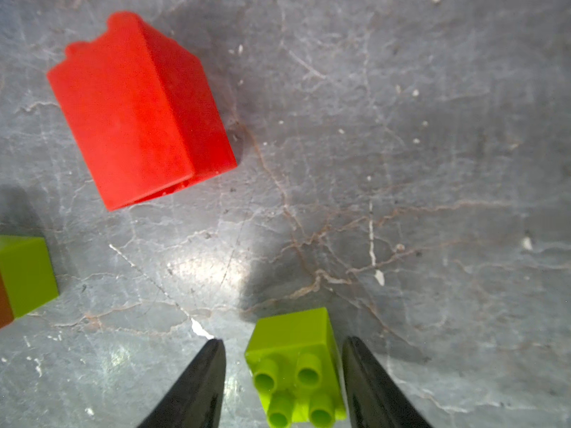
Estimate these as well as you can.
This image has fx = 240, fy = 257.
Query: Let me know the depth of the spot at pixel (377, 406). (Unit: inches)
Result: Looks like 2.6in.
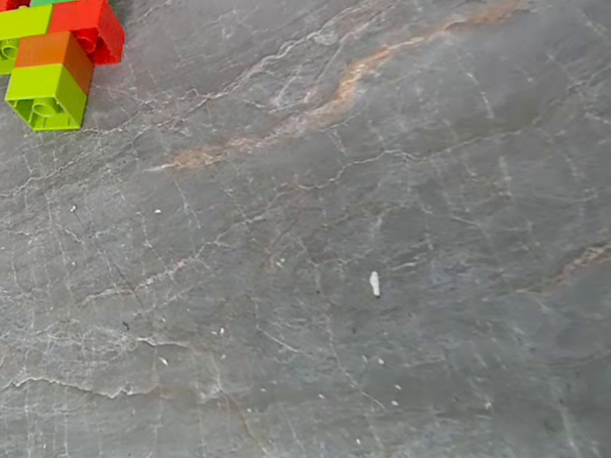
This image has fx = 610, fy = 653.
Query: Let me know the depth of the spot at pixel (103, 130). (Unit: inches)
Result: Looks like 12.2in.
